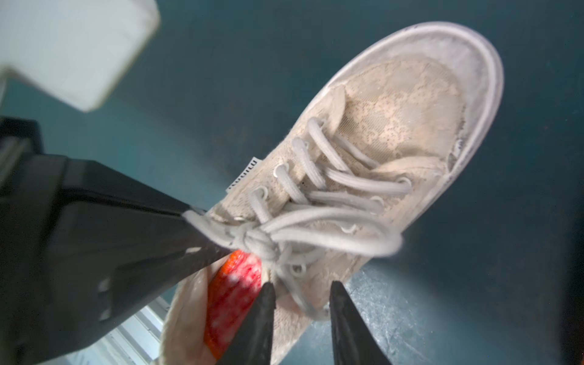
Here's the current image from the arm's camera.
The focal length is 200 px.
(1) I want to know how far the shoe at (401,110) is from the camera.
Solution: 119mm
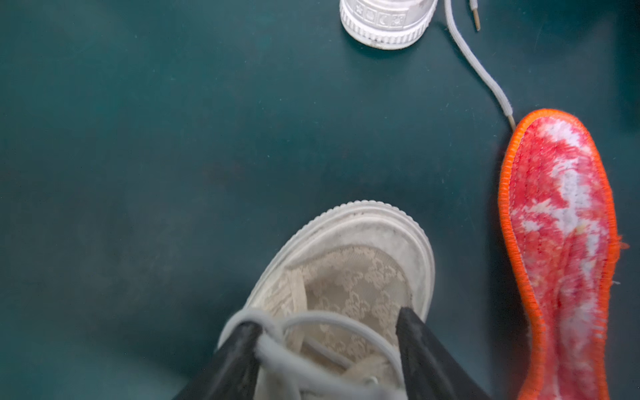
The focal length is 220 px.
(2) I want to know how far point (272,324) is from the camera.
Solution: 85mm
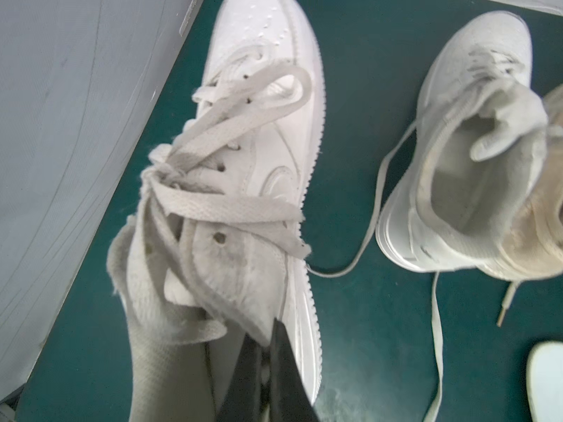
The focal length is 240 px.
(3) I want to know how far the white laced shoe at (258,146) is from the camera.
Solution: 126mm
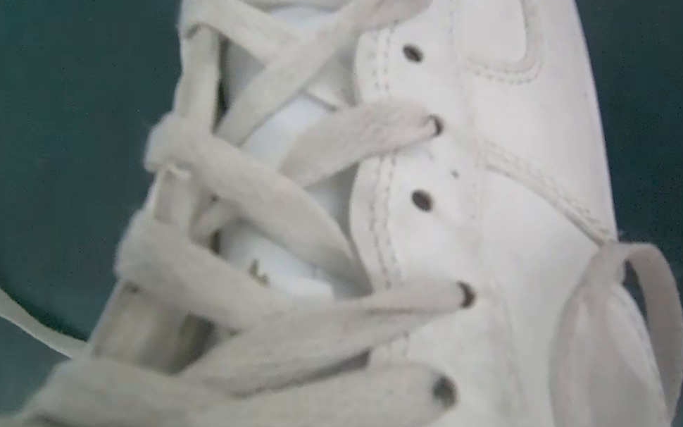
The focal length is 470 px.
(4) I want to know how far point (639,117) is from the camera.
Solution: 131mm
